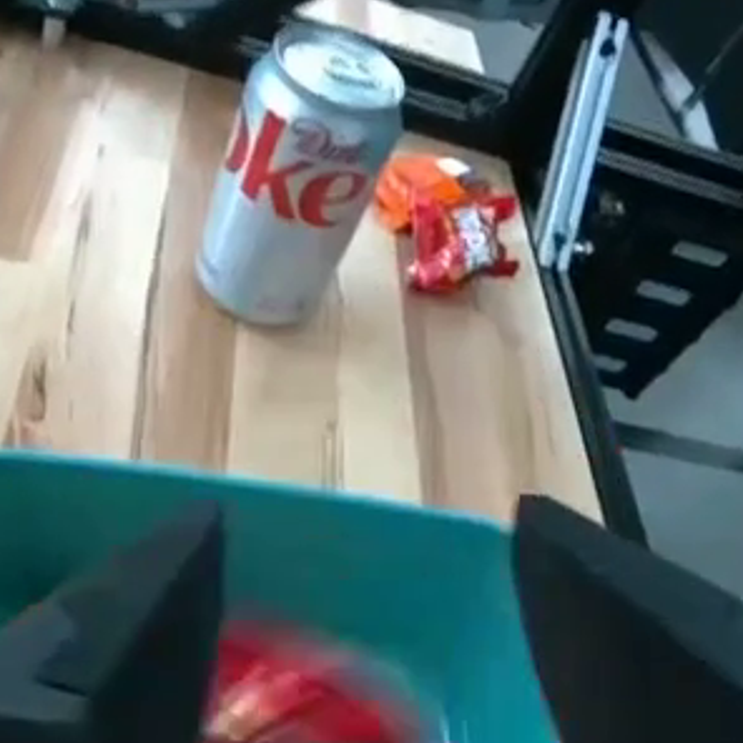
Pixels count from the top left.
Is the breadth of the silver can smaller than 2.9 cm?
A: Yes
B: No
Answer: B
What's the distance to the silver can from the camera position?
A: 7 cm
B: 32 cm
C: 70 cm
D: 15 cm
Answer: B
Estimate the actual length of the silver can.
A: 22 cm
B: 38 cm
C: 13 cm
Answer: C
